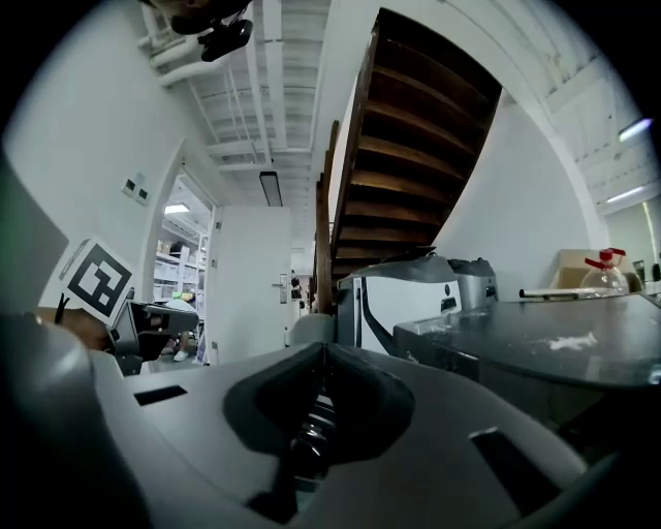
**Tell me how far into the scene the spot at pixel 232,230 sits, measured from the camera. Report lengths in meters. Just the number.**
1.65

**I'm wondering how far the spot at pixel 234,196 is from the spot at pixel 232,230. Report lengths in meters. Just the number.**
0.78

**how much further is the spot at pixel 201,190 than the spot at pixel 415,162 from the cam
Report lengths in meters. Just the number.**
0.26

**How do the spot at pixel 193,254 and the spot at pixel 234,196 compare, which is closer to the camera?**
spot at pixel 234,196

